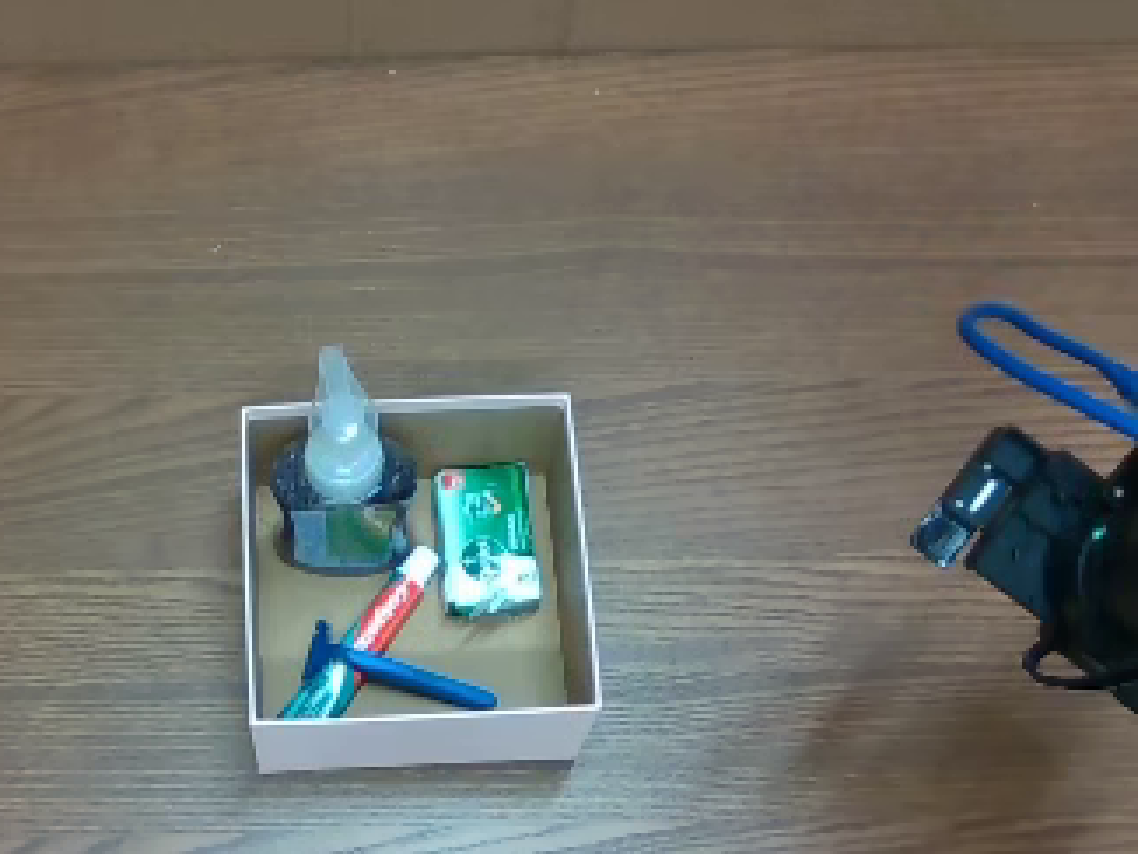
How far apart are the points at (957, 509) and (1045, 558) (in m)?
0.044
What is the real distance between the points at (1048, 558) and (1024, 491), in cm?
3.1
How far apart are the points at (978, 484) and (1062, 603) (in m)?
0.068
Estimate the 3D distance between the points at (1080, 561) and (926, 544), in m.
0.077
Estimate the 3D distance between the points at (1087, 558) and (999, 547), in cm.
4.8
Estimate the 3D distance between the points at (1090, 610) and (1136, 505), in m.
0.046
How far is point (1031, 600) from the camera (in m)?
0.702
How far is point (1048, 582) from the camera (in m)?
0.694
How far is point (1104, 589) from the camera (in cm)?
64.4
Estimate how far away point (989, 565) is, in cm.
70.2
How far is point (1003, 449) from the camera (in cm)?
72.3
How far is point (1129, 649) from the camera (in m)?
0.702
